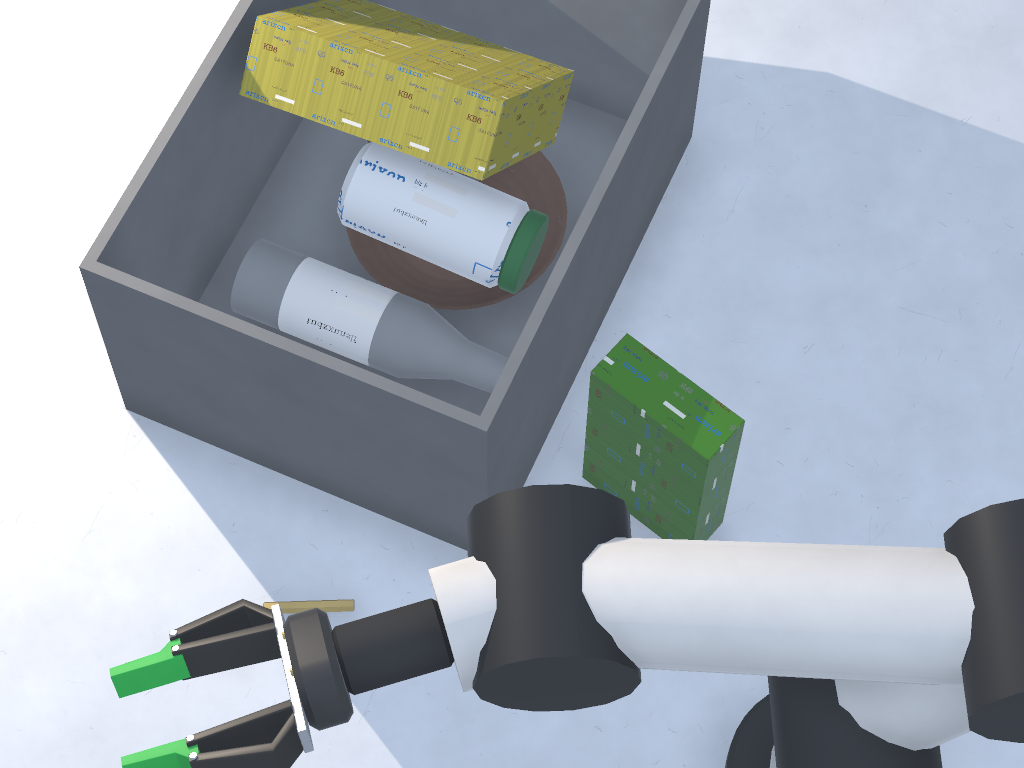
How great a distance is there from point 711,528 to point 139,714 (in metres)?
0.432

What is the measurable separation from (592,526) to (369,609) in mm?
300

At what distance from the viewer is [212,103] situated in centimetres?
165.5

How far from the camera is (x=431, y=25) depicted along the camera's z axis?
1758mm

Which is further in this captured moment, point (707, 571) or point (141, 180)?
point (141, 180)

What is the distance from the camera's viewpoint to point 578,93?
186.4cm

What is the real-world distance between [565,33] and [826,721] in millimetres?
625

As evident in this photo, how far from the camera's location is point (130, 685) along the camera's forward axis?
4.832ft

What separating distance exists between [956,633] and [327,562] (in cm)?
54.2

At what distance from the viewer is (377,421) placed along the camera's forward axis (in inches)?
61.67

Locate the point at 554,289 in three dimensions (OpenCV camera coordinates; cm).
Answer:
(2.8, -6.3, 155.1)

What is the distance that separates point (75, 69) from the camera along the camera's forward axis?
1.890 metres

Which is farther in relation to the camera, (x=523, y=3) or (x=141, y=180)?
(x=523, y=3)

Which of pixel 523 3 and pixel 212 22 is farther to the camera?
pixel 212 22

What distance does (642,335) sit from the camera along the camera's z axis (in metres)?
1.784

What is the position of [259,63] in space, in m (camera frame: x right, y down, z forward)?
(-0.178, -0.226, 1.637)

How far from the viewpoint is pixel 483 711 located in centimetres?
164.9
